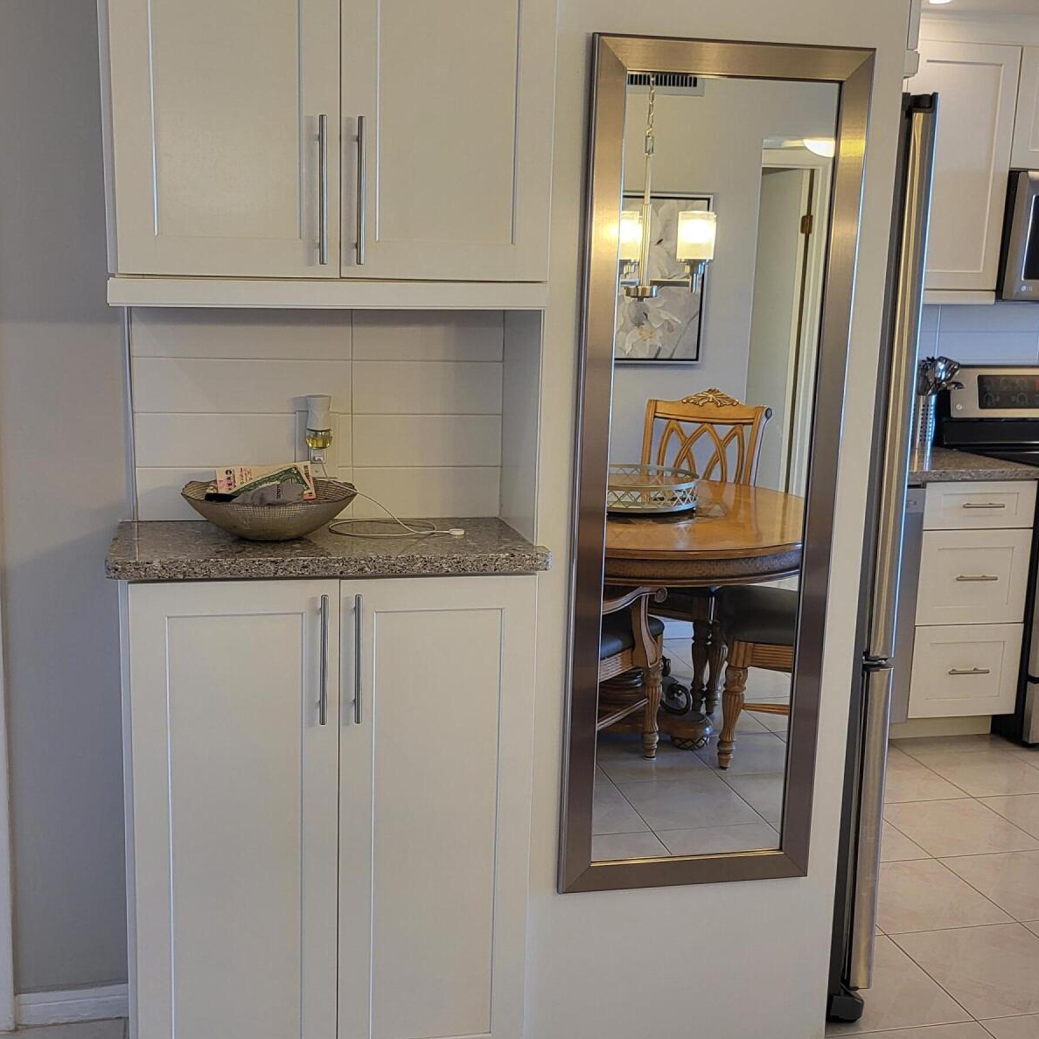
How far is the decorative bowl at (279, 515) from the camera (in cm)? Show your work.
Opposite edges: (182, 496), (356, 493)
True size ≈ 30.4 cm
Size in the image = sqrt((356 - 182)^2 + (496 - 493)^2) = 174 px
Focal length ≈ 1210 px
Distance from the camera = focal length * true size / size in the image = 1210 * 30.4 / 174 = 211.4 cm
